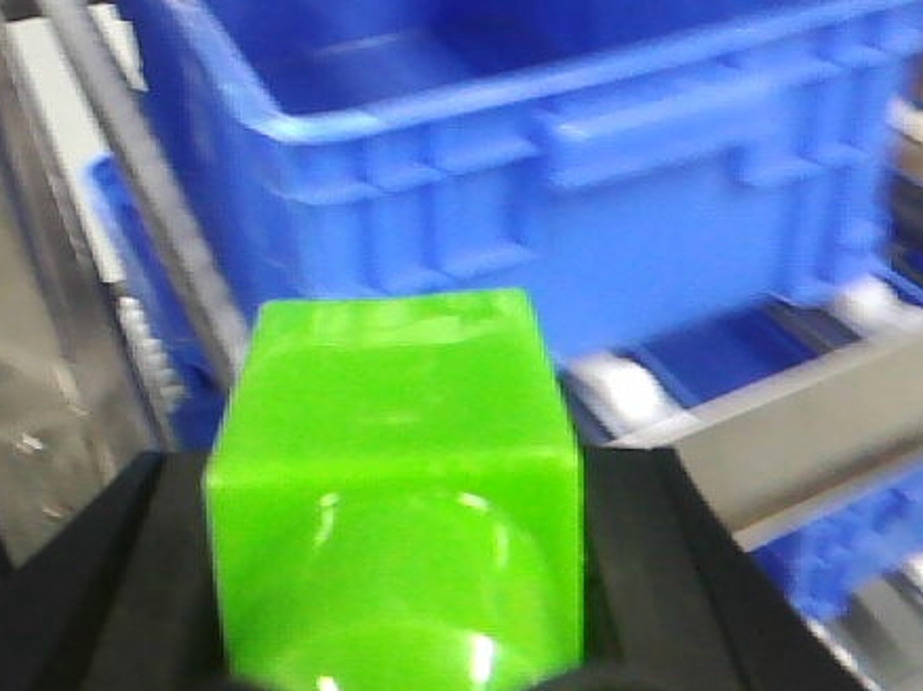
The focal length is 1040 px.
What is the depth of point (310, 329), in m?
0.12
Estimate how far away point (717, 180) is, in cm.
45.6
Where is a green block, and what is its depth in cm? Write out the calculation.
Pixel: (397, 470)
Edges: (214, 545), (580, 527)
Size in the image = sqrt((580 - 214)^2 + (545 - 527)^2) = 366 px
Physical size: about 3.3 cm
Depth = focal length * physical size / size in the image = 1040 * 3.3 / 366 = 9.4 cm
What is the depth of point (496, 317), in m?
0.12
